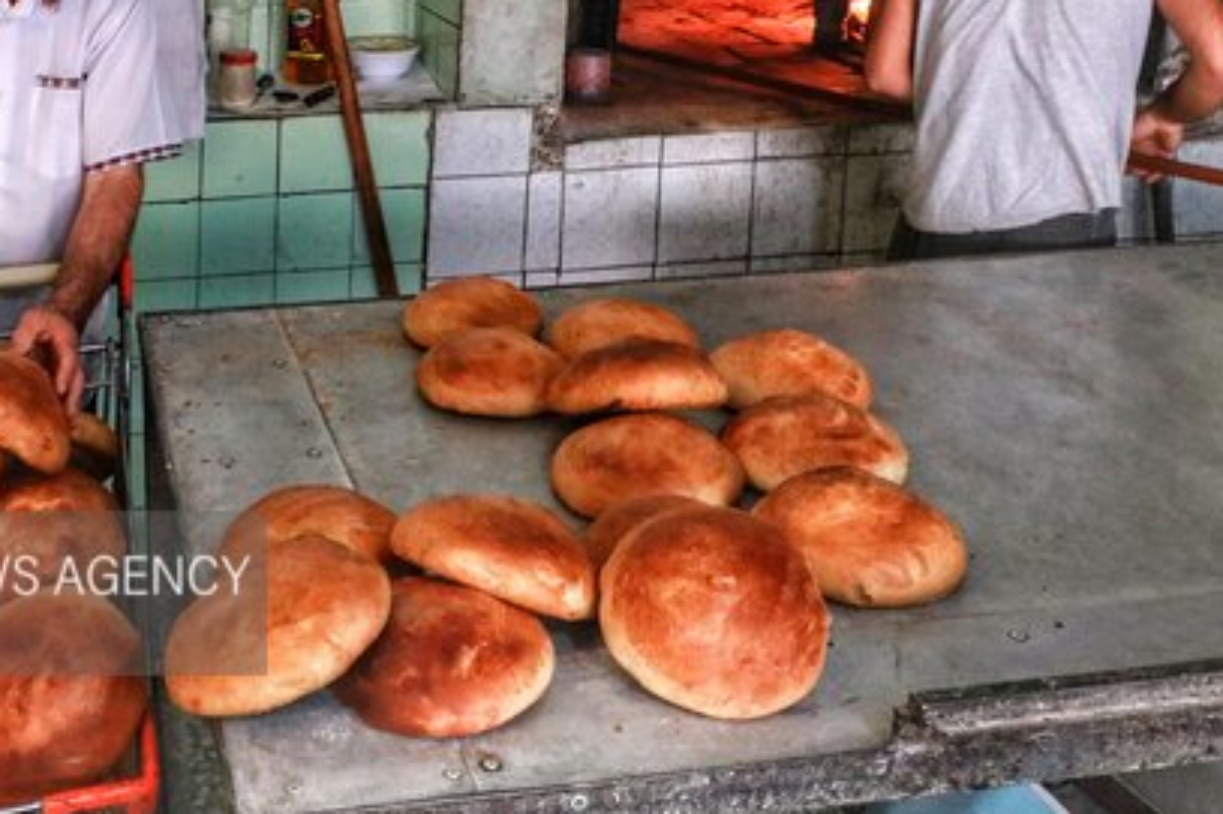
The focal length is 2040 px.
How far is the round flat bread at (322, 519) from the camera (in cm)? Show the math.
Edges: (230, 525), (390, 548)
Actual size ≈ 17.9 cm
Apparent size = √((390 − 230)² + (548 − 525)²) = 162 px
Distance from the camera = focal length × actual size / apparent size = 2040 × 17.9 / 162 = 225.4 cm
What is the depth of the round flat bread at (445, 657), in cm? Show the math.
Edges: (341, 678), (552, 678)
Actual size ≈ 20.5 cm
Apparent size = 552 − 341 = 211 px
Distance from the camera = focal length × actual size / apparent size = 2040 × 20.5 / 211 = 198.2 cm
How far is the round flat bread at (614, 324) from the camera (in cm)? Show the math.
Edges: (546, 338), (694, 329)
Actual size ≈ 20.6 cm
Apparent size = √((694 − 546)² + (338 − 329)²) = 148 px
Distance from the camera = focal length × actual size / apparent size = 2040 × 20.6 / 148 = 283.9 cm
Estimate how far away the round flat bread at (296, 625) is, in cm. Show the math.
Edges: (180, 709), (375, 560)
Actual size ≈ 24.1 cm
Apparent size = √((375 − 180)² + (709 − 560)²) = 245 px
Distance from the camera = focal length × actual size / apparent size = 2040 × 24.1 / 245 = 200.7 cm
